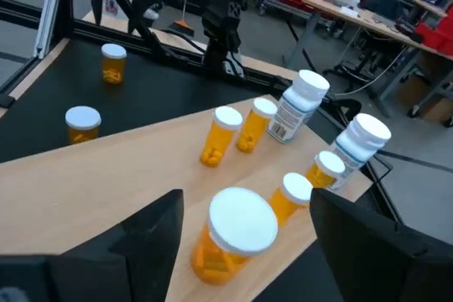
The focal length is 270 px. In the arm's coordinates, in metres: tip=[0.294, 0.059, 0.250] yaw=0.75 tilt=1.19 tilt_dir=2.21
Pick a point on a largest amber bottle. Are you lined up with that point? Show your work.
Largest amber bottle: pixel (234, 232)
Spot straight below the gripper: (189, 296)
Error right in the picture ≈ 0.012 m
Error up in the picture ≈ 0.016 m
Picture right, in the arm's axes = (cos(yaw), sin(yaw)) = (cos(0.75), sin(0.75)) = (0.732, 0.682)
Picture up, in the arm's axes = (-sin(yaw), cos(yaw)) = (-0.682, 0.732)
Move = error right × picture right + error up × picture up = 0.012 × (0.732, 0.682) + 0.016 × (-0.682, 0.732) = (-0.002, 0.020) m
Goal = tip + move = (0.294, 0.059) + (-0.002, 0.020) = (0.292, 0.079) m
Distance to move = √((-0.002)² + 0.020²) = 0.02010 m
Lined up (within 0.02 m)? 0.02010 ≥ 0.02, so no
